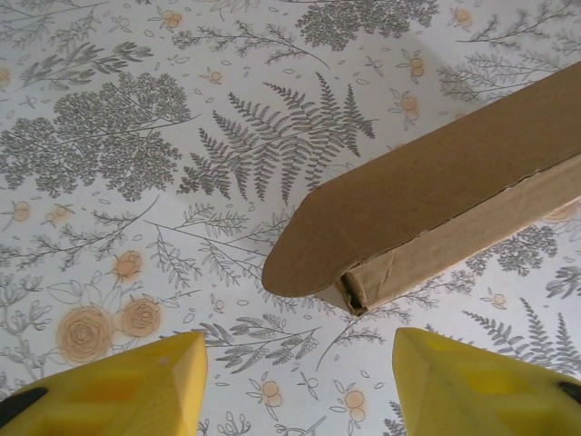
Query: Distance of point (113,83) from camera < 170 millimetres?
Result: No.
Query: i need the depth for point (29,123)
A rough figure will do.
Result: 279 millimetres.
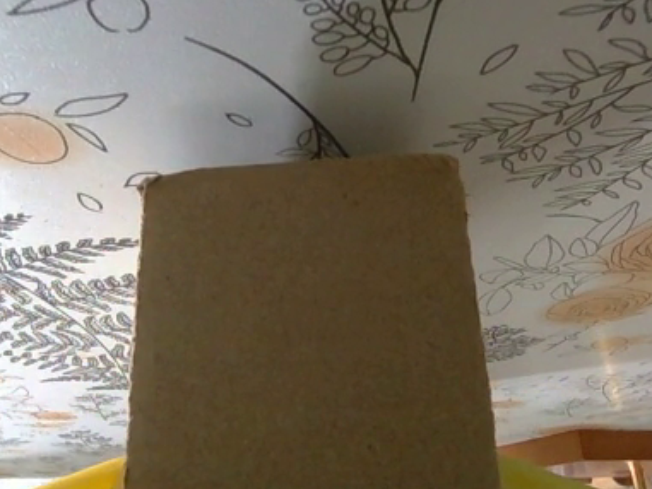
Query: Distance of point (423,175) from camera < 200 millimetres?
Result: Yes.
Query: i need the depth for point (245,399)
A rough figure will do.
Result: 73 millimetres.
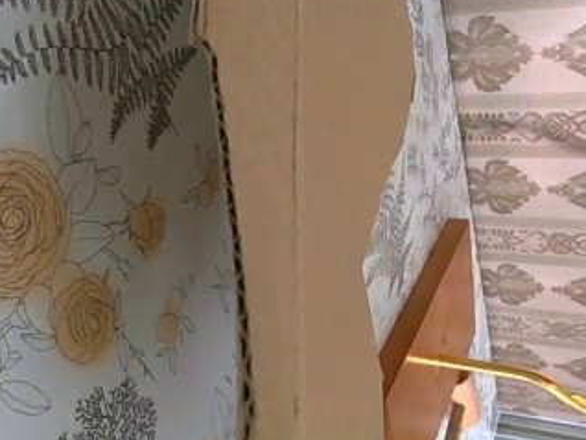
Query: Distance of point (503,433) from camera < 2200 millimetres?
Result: Yes.
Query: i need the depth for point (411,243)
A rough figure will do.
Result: 510 millimetres.
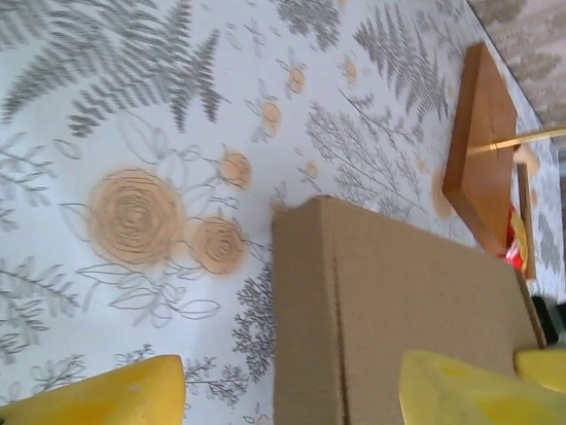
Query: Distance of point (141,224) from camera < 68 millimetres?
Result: No.
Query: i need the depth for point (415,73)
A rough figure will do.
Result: 361 millimetres.
